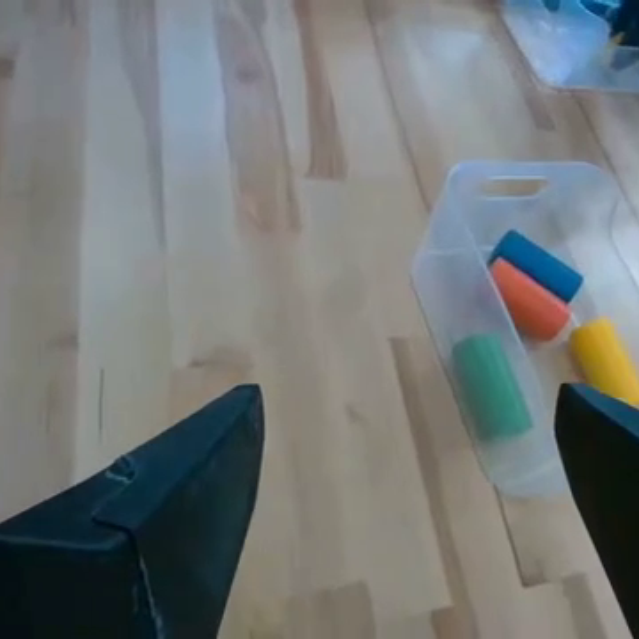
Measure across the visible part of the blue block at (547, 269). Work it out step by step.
True size: about 6.2 cm
Edges: (498, 245), (579, 285)
Size in the image = sqrt((579 - 498)^2 + (285 - 245)^2) = 90 px
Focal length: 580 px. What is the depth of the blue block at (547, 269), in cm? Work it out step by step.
Distance = focal length * true size / size in the image = 580 * 6.2 / 90 = 40.0 cm
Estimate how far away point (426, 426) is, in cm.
34.5
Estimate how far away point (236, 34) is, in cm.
45.9
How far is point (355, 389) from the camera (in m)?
0.342
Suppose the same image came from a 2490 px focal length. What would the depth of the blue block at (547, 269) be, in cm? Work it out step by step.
Distance = focal length * true size / size in the image = 2490 * 6.2 / 90 = 171.5 cm
